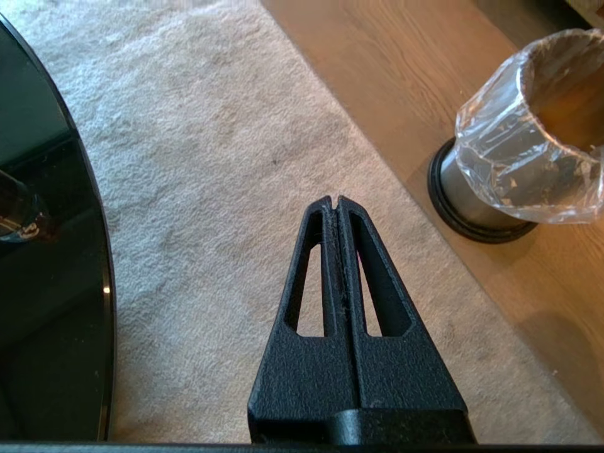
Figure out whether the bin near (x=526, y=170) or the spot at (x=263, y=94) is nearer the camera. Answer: The bin near (x=526, y=170).
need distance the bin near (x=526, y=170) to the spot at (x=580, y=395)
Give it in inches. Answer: Around 18.1 inches.
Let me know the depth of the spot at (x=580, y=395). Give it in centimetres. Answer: Around 70.3 centimetres.
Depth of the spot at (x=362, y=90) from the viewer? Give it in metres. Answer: Around 0.888 metres.
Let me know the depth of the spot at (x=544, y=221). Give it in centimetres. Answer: Around 49.2 centimetres.
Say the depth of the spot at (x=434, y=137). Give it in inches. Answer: Around 33.8 inches.
